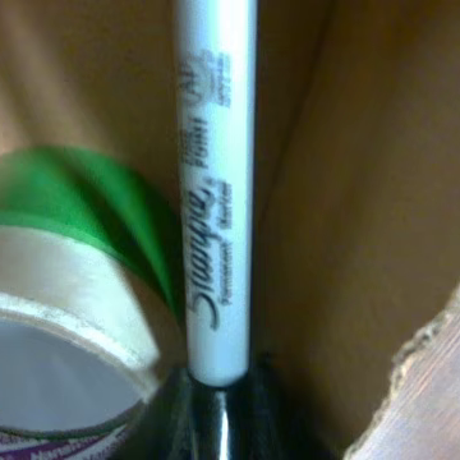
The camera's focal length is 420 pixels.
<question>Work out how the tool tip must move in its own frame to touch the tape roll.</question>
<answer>left 44 mm, up 22 mm, forward 4 mm</answer>
